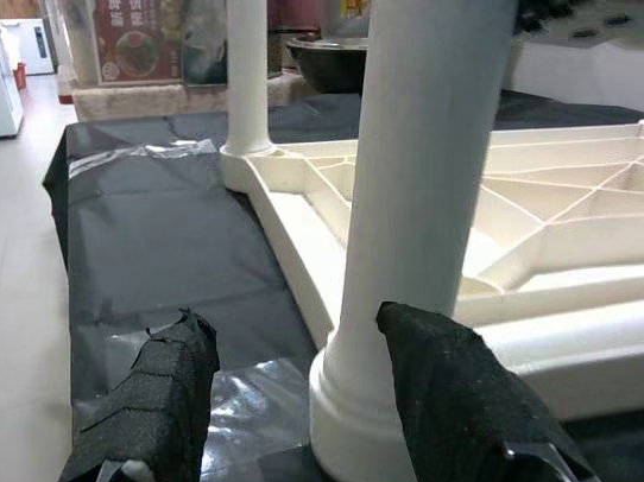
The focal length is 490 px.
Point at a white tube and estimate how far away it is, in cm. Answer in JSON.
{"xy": [436, 58], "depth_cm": 11.5}
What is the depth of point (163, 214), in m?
0.405
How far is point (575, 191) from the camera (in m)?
0.341
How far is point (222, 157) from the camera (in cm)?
45.3
